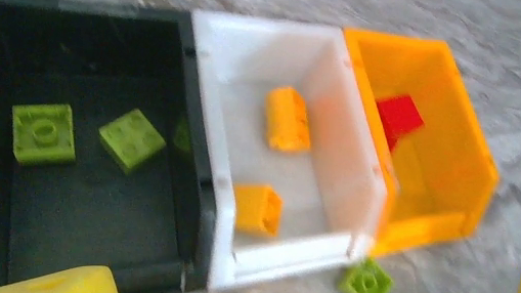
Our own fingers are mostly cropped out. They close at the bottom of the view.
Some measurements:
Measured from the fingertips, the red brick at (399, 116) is two hundred fifty-eight millimetres away.
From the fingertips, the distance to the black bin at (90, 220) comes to two hundred twenty-seven millimetres.
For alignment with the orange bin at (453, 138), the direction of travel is right.
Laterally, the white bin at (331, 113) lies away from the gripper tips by thirteen millimetres right.
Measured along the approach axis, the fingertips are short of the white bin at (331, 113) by two hundred thirty-seven millimetres.
